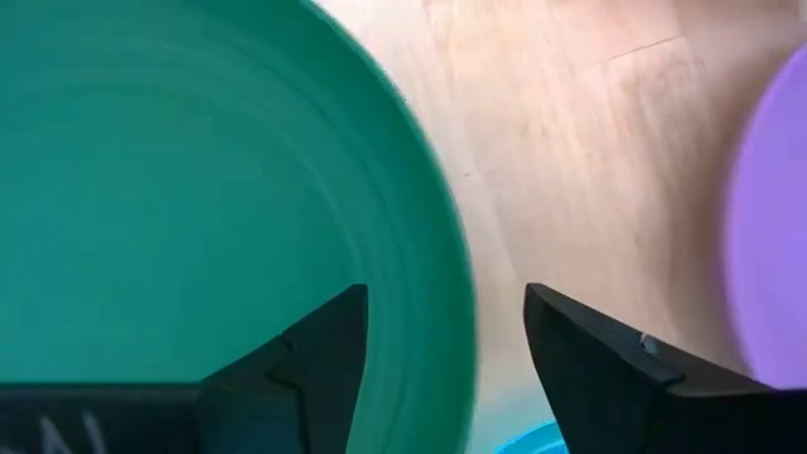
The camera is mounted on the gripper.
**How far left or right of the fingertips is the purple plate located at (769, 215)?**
From here, 4.9 in to the right.

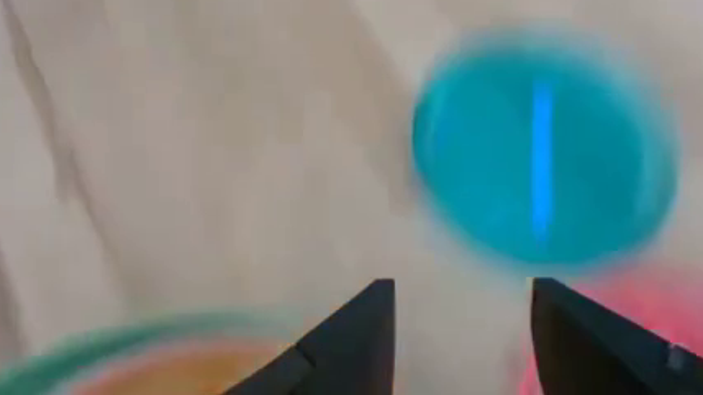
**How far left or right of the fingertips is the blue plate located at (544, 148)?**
From here, 2.7 in to the right.

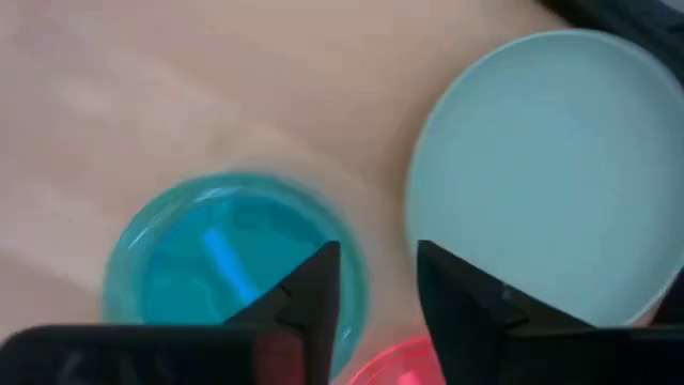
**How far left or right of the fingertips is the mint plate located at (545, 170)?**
From here, 5.3 in to the right.

